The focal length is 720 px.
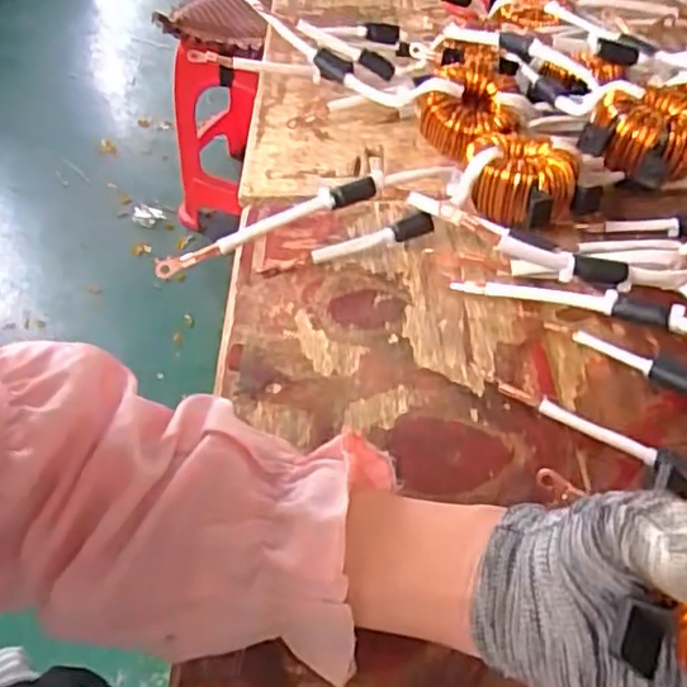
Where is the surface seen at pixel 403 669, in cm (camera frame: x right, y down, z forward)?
(2.6, 13.8, 31.5)

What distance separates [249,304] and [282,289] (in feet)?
0.077

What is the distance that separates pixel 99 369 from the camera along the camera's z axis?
0.327 meters

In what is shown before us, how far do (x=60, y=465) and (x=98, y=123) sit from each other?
170.6 centimetres

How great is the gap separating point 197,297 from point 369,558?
1.215 metres

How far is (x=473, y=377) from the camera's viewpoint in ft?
1.361

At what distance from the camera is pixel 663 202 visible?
520 mm

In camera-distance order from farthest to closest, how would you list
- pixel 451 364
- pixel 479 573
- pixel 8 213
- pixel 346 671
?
pixel 8 213 > pixel 451 364 > pixel 346 671 > pixel 479 573

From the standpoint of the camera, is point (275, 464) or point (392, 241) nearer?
point (275, 464)

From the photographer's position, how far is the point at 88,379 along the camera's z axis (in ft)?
1.023

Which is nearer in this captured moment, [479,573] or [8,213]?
[479,573]

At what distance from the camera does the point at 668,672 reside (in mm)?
233

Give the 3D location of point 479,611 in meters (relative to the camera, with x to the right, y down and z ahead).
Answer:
(0.050, 0.096, 0.266)

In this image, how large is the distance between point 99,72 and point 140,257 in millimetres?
845

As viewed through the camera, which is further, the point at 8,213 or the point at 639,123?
the point at 8,213

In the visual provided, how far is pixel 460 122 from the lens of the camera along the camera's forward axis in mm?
520

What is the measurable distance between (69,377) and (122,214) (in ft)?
4.502

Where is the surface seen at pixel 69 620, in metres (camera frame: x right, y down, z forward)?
(-0.108, 0.108, 0.296)

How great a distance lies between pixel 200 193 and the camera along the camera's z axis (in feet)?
4.838

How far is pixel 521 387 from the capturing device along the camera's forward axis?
1.332ft

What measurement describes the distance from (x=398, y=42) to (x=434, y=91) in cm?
11.3

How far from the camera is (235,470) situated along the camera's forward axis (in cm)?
29.4

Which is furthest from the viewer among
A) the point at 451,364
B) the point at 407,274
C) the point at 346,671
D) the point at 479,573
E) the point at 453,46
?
the point at 453,46
